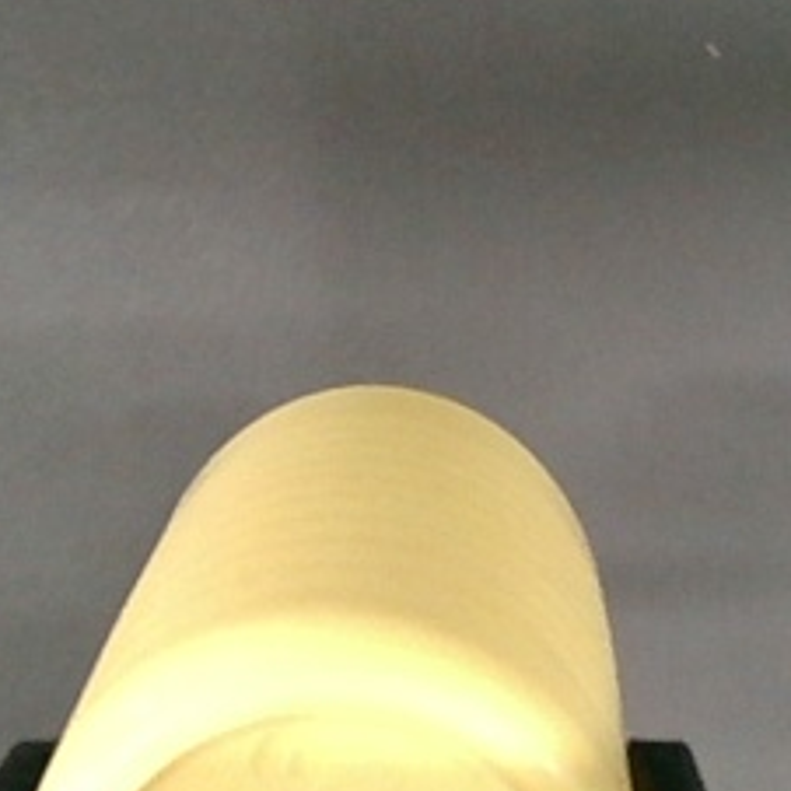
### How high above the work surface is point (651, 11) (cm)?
0.0

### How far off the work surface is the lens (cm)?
30.0

